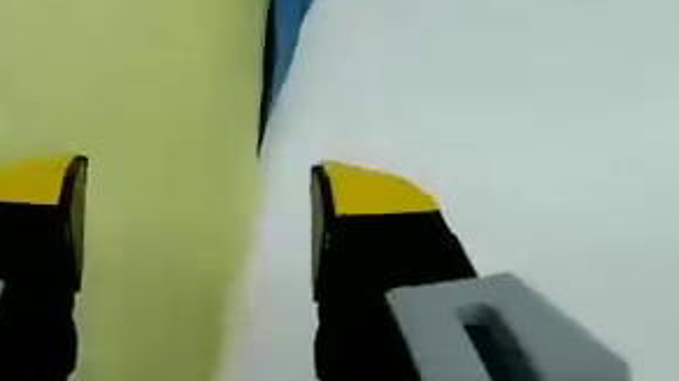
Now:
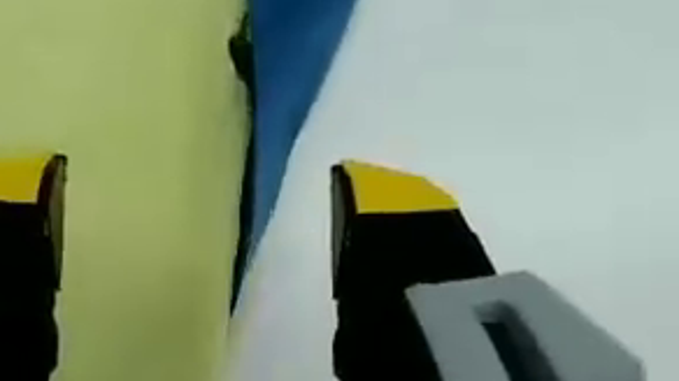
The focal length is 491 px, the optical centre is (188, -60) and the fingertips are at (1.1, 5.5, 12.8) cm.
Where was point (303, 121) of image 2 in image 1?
[310, 9]
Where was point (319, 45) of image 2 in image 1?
out of view
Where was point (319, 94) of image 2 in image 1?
out of view
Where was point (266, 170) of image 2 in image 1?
[282, 56]
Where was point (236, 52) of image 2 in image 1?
out of view
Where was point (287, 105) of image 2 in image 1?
out of view
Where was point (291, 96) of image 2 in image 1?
out of view
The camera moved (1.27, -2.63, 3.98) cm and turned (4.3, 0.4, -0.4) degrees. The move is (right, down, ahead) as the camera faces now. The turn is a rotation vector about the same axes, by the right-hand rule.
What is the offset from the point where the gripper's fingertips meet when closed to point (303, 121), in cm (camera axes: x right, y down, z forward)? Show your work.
In image 1: (310, 9)
Lens distortion: too large to triangulate
Depth: about 18.1 cm
Right of the camera: about 4.6 cm
Down from the camera: about 7.2 cm
Offset = (right, down, depth) - fingertips = (4.6, 7.2, 18.1) - (1.1, 5.5, 12.8) = (3.5, 1.7, 5.3) cm
Is that point where the fingertips would close? no
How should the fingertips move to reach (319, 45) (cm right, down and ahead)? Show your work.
In image 1: out of view, so can't triangulate
Depth: about 19.7 cm
Right of the camera: about 5.5 cm
Down from the camera: about 4.4 cm
Offset = (right, down, depth) - fingertips = (5.5, 4.4, 19.7) - (1.1, 5.5, 12.8) = (4.4, -1.1, 6.9) cm
Is that point where the fingertips would close? no
